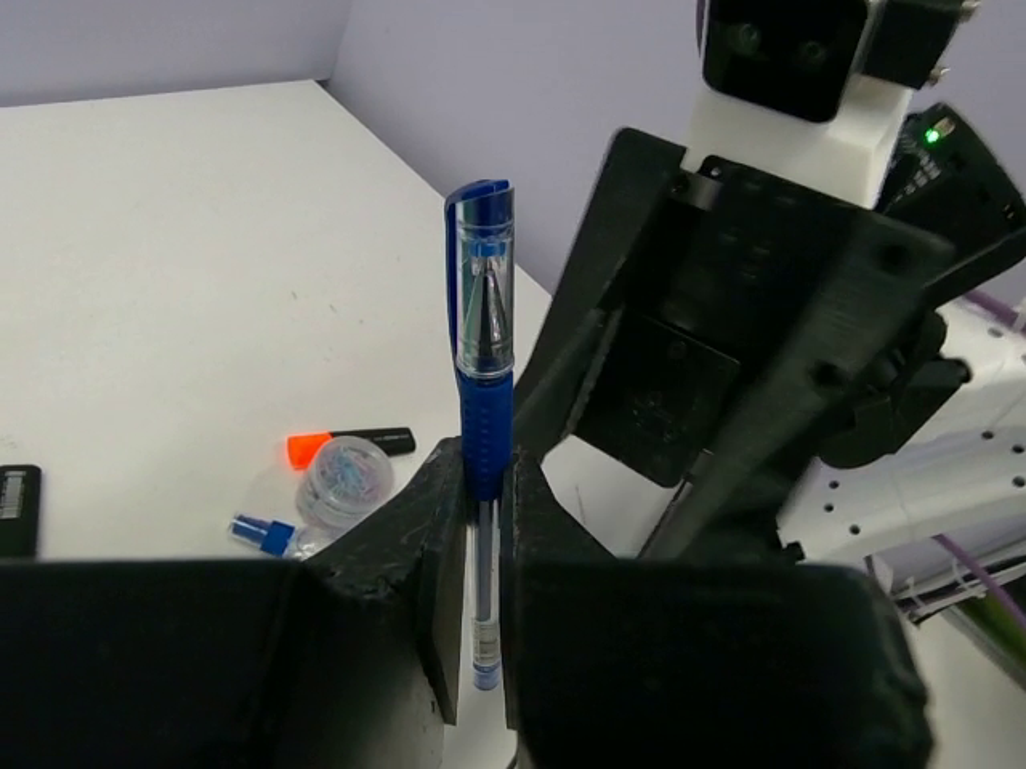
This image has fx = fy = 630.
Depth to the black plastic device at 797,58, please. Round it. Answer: 15 cm
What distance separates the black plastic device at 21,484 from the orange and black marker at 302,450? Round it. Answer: 17 cm
